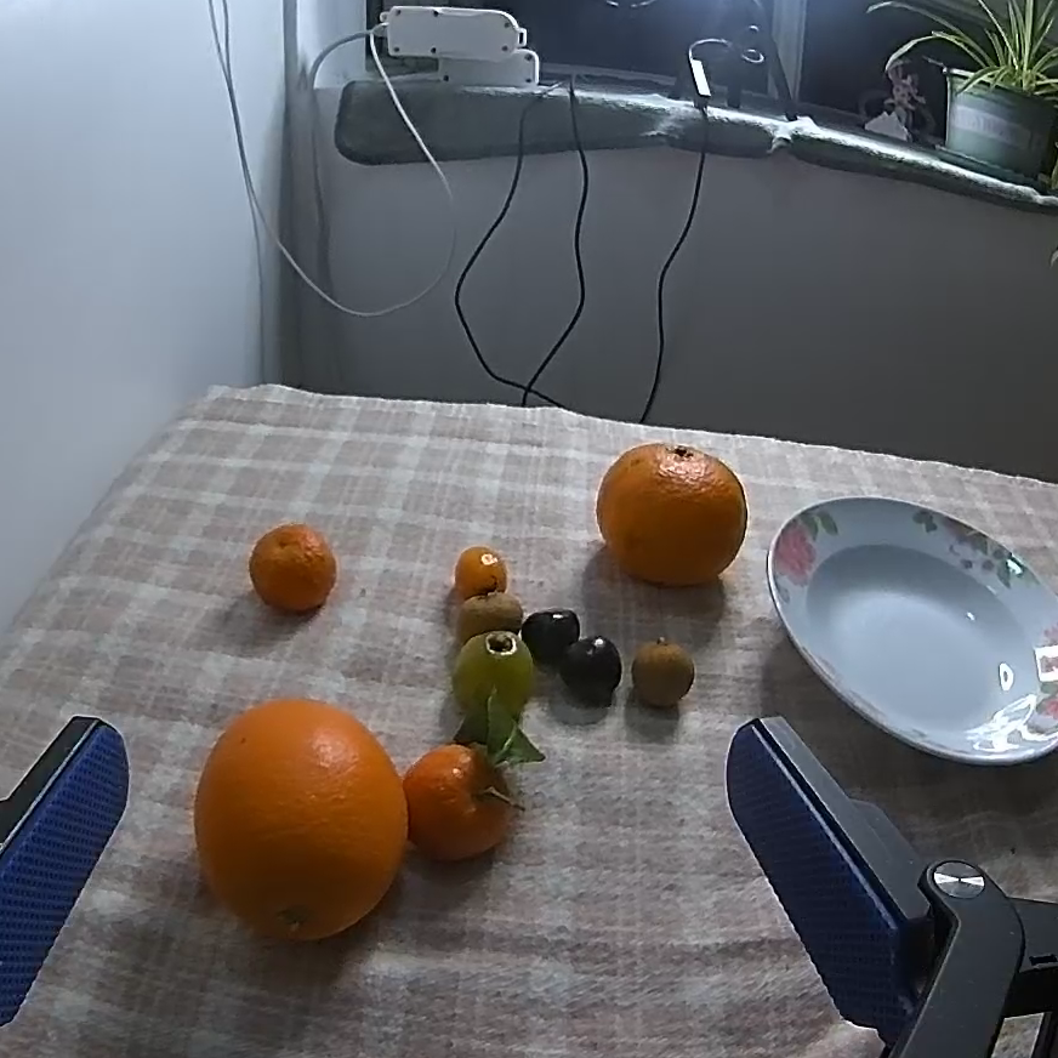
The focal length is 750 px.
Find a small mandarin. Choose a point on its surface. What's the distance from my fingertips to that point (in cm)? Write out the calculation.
Where the fingertips would meet: pixel (426, 705), depth ≈ 13.1 cm
Small mandarin: pixel (294, 566), depth ≈ 32.2 cm
Forward = object depth - fingertip depth = 32.2 - 13.1 = 19.1 cm
Right of the fingertips ≈ -5.8 cm
Down from the fingertips ≈ -1.1 cm
Total distance = √(forward² + right² + down²) = √(19.1² + (-5.8)² + (-1.1)²) = 20.0 cm
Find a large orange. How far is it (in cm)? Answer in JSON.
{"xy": [300, 815], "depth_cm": 18.5}
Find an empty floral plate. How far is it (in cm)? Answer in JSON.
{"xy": [1036, 711], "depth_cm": 24.2}
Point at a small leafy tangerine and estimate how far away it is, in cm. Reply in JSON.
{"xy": [458, 800], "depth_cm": 22.3}
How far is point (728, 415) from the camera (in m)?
0.761
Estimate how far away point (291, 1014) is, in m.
0.183
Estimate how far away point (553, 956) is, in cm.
20.1
